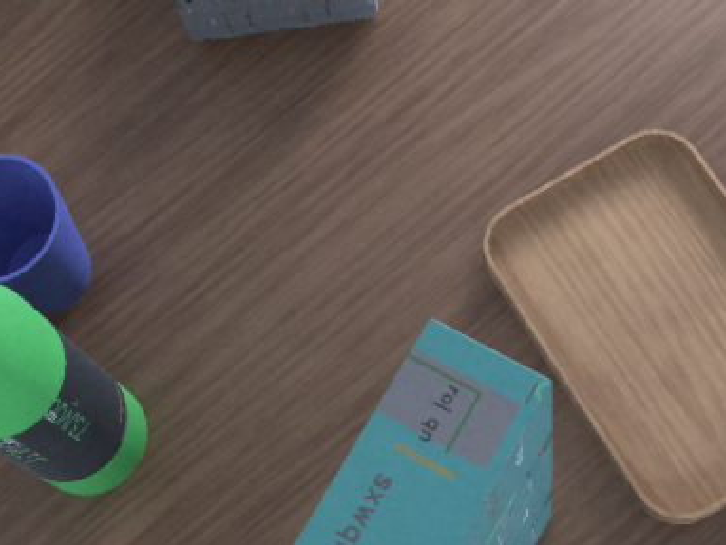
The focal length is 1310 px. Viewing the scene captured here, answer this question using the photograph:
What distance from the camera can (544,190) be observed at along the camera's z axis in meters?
0.837

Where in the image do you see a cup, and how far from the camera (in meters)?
[8,232], 0.873 meters

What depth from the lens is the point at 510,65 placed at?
0.891m

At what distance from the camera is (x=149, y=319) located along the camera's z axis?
861 mm

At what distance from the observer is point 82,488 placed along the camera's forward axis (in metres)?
0.806

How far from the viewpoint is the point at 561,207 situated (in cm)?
84.6

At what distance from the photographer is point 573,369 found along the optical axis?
80.7 centimetres
